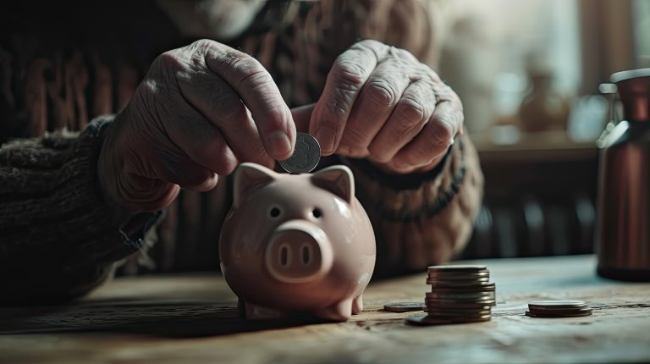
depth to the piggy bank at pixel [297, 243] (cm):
47
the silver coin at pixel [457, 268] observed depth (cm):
50
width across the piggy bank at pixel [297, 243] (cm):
9
